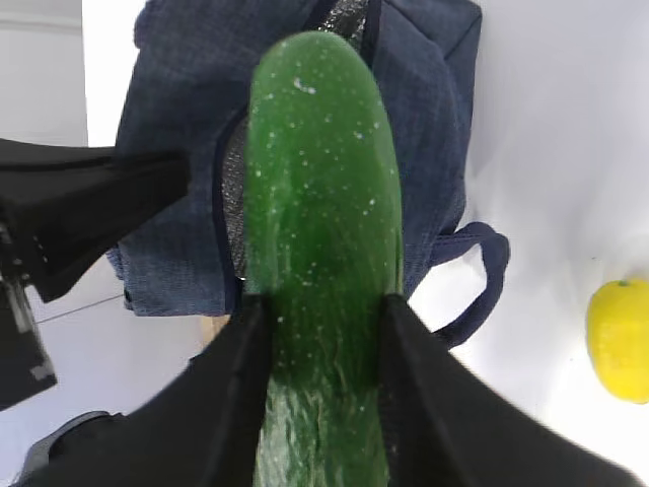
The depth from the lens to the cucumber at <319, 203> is 109 millimeters.
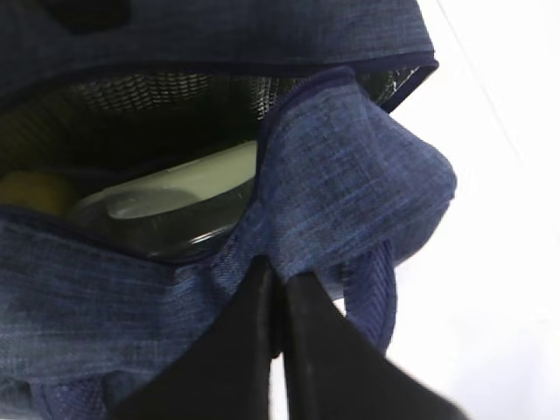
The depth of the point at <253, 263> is 109 millimeters.
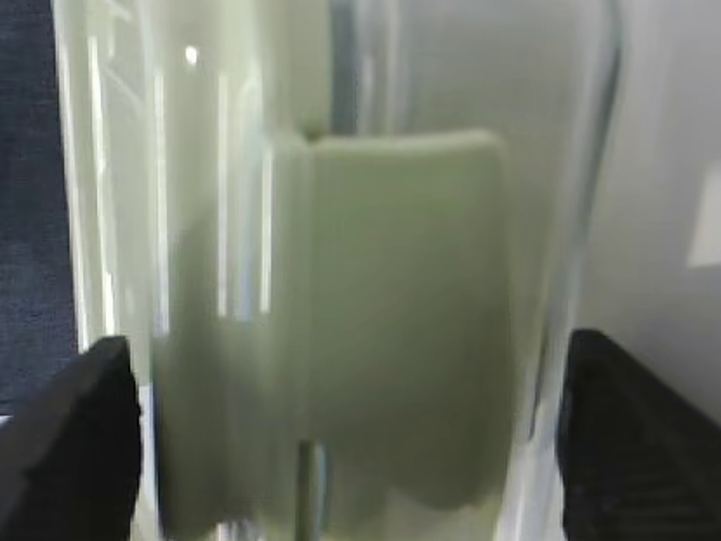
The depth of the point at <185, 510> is 111 millimeters.
